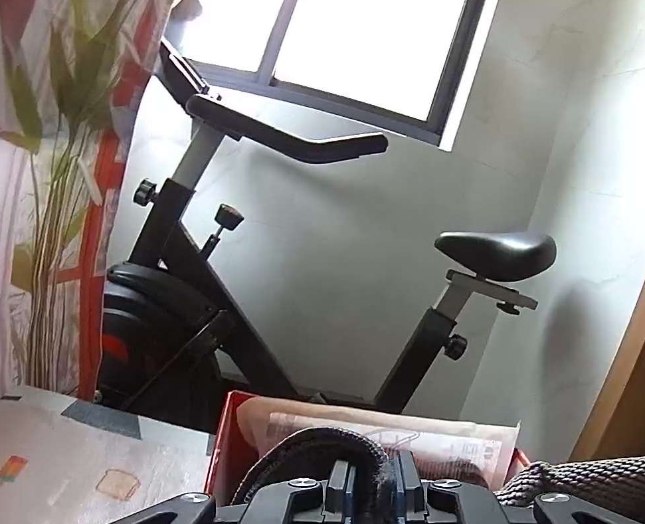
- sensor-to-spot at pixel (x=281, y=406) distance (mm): 401
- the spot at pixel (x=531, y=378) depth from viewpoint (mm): 990
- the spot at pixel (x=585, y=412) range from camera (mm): 760
